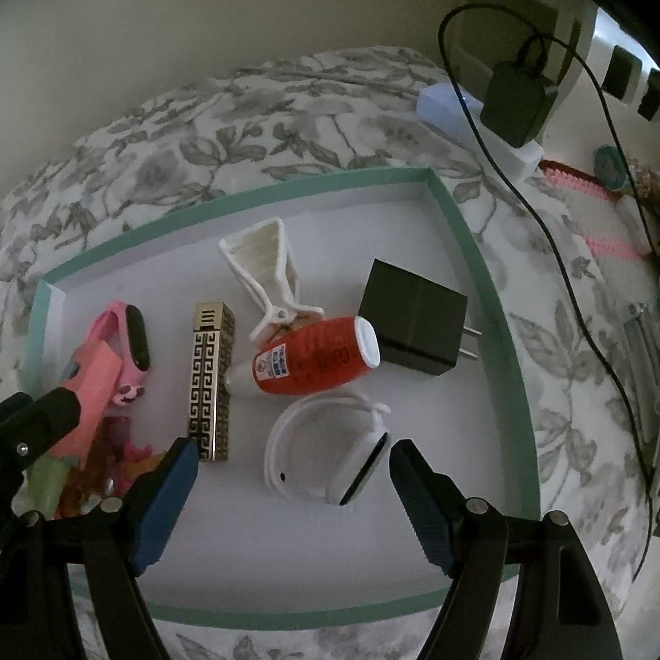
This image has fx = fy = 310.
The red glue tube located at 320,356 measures 1.0 in across.
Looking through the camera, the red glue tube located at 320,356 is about 4.7 in away.
